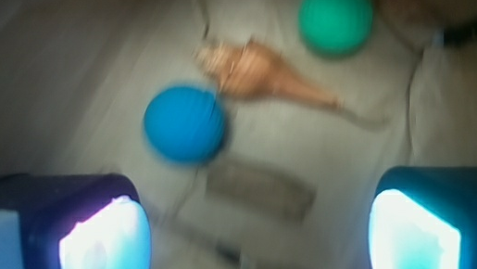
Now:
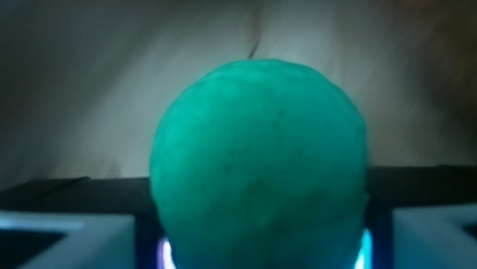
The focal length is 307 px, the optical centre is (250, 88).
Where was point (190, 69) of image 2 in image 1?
[157, 60]
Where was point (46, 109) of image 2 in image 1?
[39, 127]
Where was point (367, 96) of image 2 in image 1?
[305, 40]
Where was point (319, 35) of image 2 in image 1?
[254, 5]
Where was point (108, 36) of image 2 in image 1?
[80, 48]
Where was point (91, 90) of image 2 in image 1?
[75, 100]
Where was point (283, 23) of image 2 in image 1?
[224, 3]
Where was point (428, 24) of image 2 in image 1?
out of view
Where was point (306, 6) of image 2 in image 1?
out of view
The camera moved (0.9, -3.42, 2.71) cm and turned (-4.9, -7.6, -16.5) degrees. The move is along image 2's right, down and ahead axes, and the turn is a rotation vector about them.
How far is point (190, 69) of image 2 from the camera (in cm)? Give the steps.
Same point in image 1: (157, 60)
Lens distortion: small
Without the rotation = (157, 60) rotated by (4.9, 7.6, 16.5) degrees = (214, 15)
Parallax in y = 15 − 69 = -54 px
Pixels from centre = 15 − 88 = -73 px
Depth = (focal length × move down − pixels from centre × move ahead) / parallax = (307 × (-3.42) − (-73) × 2.71) / (-54) = (-1049.94 − (-197.83)) / (-54) = -852.11 / (-54) = 15.8 cm
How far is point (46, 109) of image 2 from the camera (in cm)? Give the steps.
Same point in image 1: (39, 127)
Lens distortion: too large to triangulate
Depth by eye ≈ 14.7 cm
